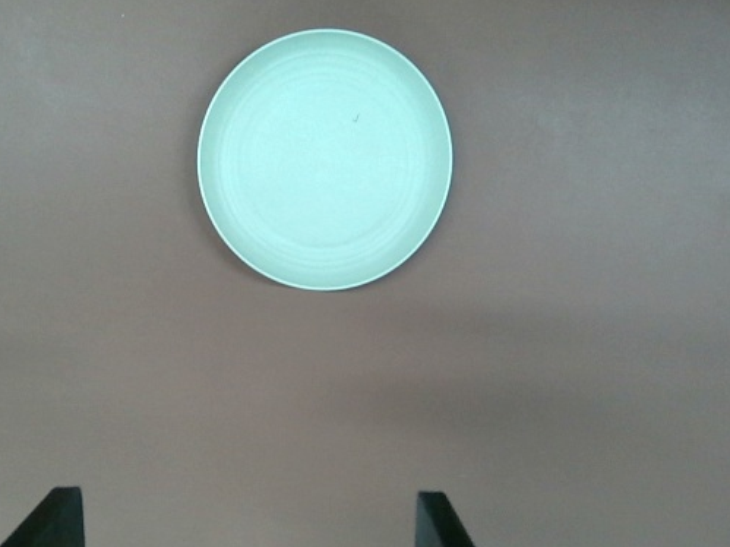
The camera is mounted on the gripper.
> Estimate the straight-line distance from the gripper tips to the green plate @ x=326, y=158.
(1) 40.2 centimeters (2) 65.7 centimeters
1
